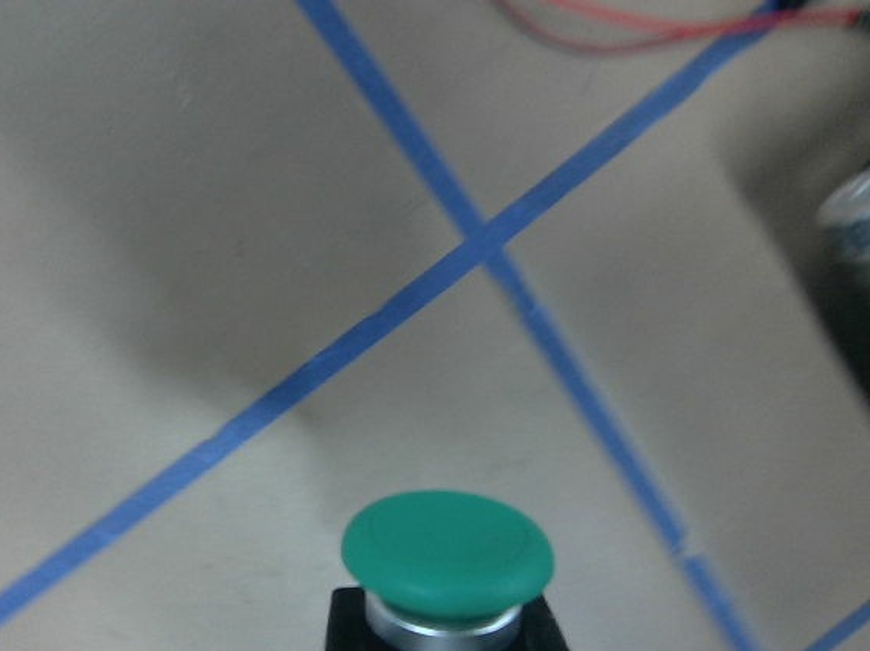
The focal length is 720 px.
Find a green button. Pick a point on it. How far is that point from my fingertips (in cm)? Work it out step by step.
Where the fingertips would meet: pixel (434, 631), depth ≈ 16.0 cm
Green button: pixel (441, 555), depth ≈ 13.9 cm
Ahead = object depth - fingertip depth = 13.9 - 16.0 = -2.1 cm
Right of the fingertips ≈ 0.0 cm
Down from the fingertips ≈ -2.2 cm
Straight-line distance = sqrt(ahead^2 + right^2 + down^2) = sqrt((-2.1)^2 + 0.0^2 + (-2.2)^2) = 3.0 cm
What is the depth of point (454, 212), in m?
0.259
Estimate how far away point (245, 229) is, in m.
0.250
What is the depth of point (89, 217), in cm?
24.1
